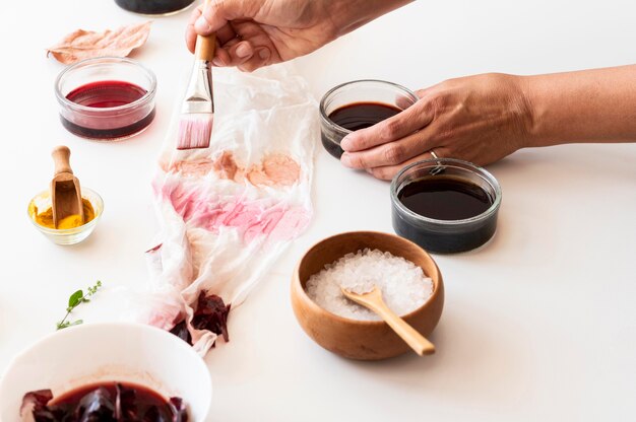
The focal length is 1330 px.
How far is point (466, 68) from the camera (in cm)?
139.7
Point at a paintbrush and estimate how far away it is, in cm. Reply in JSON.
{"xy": [198, 98], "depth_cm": 121.5}
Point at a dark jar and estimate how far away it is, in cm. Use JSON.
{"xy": [441, 227], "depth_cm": 112.8}
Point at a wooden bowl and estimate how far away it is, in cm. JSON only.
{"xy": [353, 329], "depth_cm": 100.6}
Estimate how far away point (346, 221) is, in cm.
118.7
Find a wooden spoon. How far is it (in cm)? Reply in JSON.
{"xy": [391, 320], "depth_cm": 99.8}
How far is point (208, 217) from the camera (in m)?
1.171
